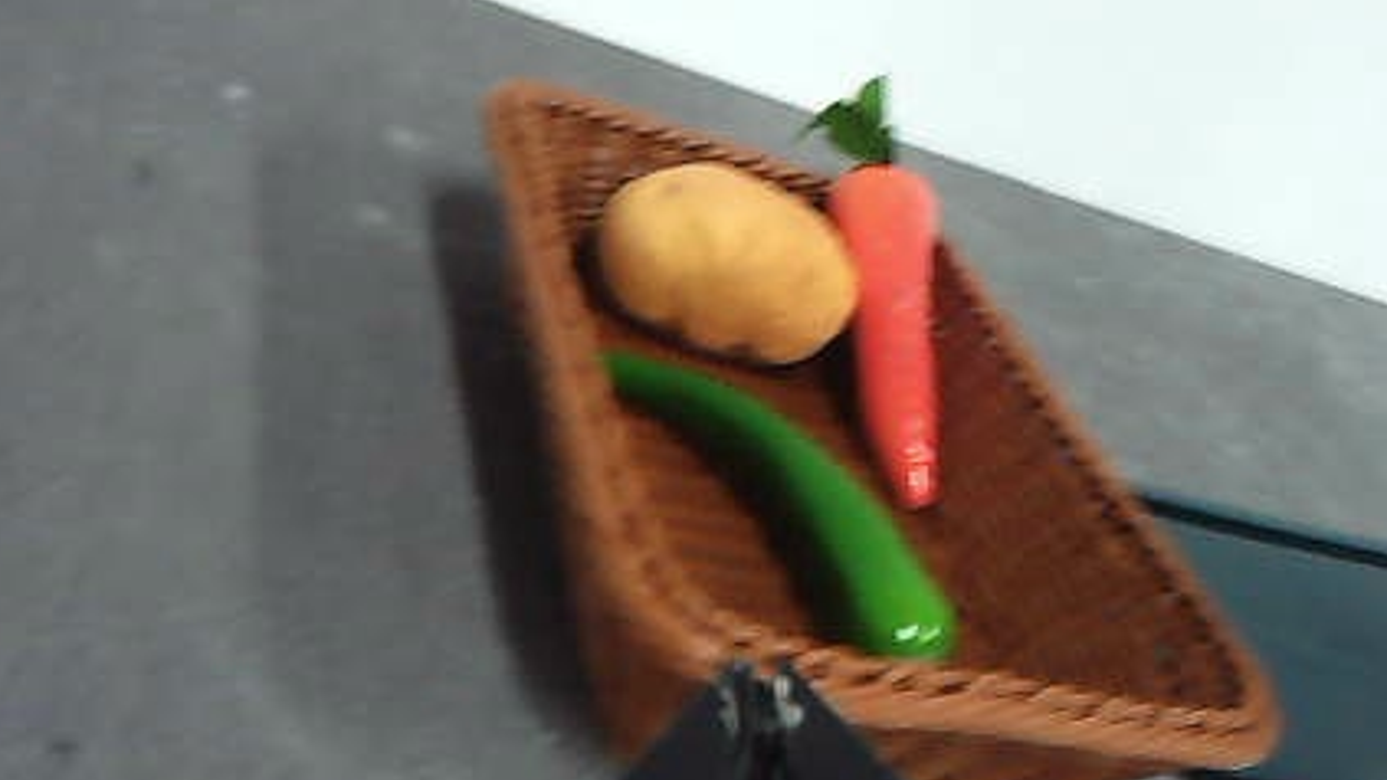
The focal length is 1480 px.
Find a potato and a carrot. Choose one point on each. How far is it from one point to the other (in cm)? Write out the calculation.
Potato: at (716, 257), depth ≈ 48.8 cm
Carrot: at (883, 208), depth ≈ 54.1 cm
Difference across the image ≈ 6.4 cm
Depth difference = 54.1 − 48.8 = 5.3 cm
Total distance = √(difference across the image² + depth difference²) = √(6.4² + 5.3²) = 8.3 cm
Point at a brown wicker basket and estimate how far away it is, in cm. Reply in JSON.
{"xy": [1096, 706], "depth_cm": 35.3}
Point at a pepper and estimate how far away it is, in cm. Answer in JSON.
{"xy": [877, 601], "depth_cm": 39.4}
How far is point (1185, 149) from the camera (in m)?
0.954
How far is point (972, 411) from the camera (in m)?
0.512
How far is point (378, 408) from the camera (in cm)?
43.2
